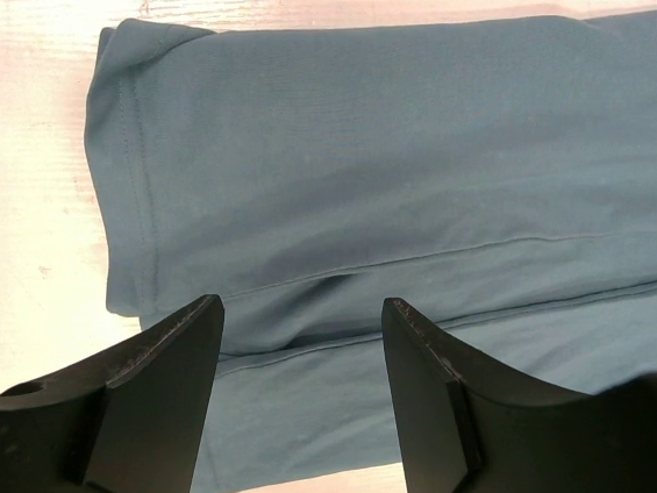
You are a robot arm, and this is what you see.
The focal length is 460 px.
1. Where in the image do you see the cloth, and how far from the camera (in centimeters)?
(358, 168), 23 centimetres
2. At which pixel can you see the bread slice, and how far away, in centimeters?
Bread slice not found.
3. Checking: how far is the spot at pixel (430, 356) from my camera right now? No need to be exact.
Roughly 9 centimetres.
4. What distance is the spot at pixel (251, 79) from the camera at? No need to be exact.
Roughly 21 centimetres.
